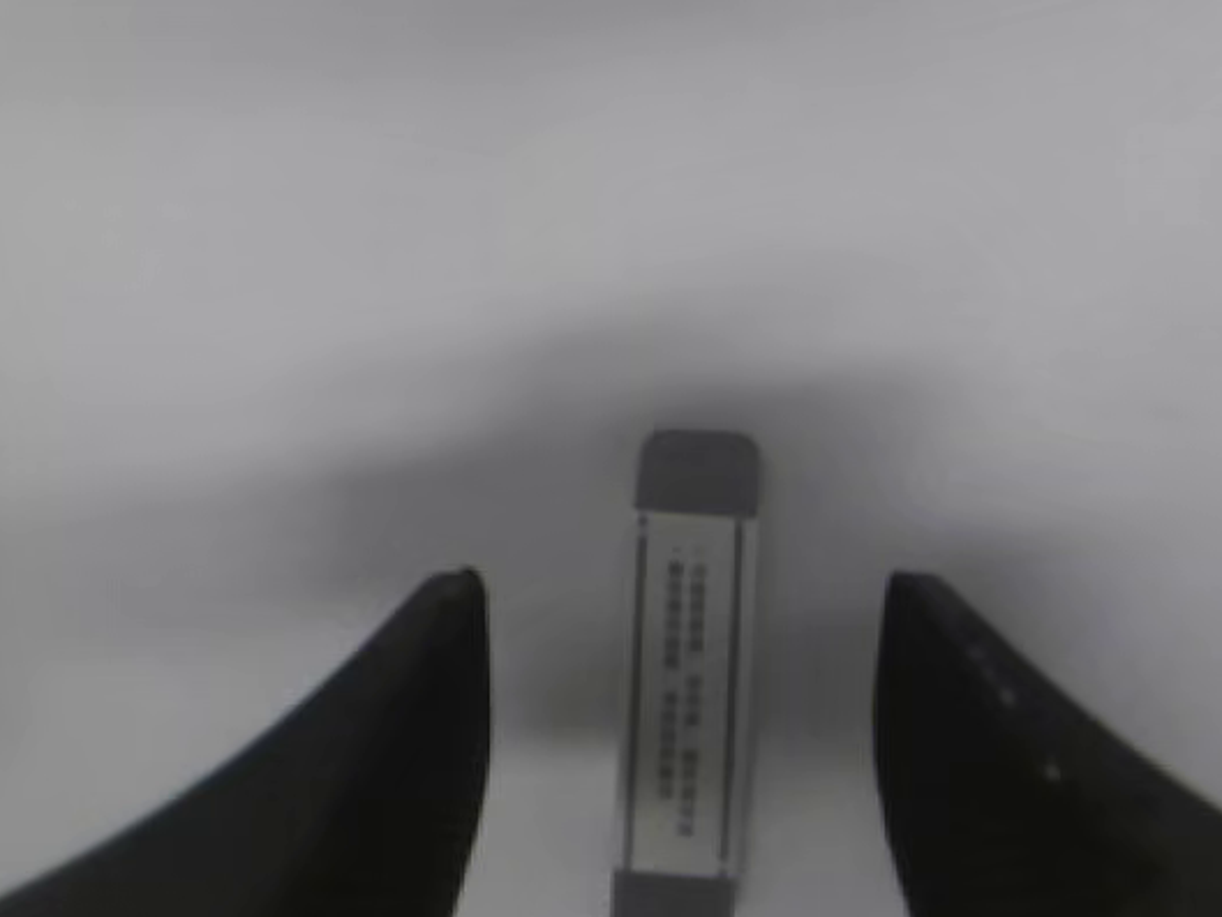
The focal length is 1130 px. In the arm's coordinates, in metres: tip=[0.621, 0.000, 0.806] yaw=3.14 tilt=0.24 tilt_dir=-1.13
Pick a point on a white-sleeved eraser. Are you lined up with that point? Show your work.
White-sleeved eraser: pixel (694, 703)
Spot straight below the gripper: (693, 618)
Offset right in the picture ≈ 0.000 m
Offset up in the picture ≈ -0.011 m
Picture right, in the arm's axes = (cos(yaw), sin(yaw)) = (cos(3.14), sin(3.14)) = (-1.000, 0.002)
Picture up, in the arm's axes = (-sin(yaw), cos(yaw)) = (-0.002, -1.000)
Move = offset right × picture right + offset up × picture up = 0.000 × (-1.000, 0.002) + (-0.011) × (-0.002, -1.000) = (0.000, 0.011) m
Target = tip + move = (0.621, 0.000) + (0.000, 0.011) = (0.621, 0.011) m
Length of the move = √(0.000² + 0.011²) = 0.011 m
Lined up (within 0.02 m)? 0.011 < 0.02, so yes
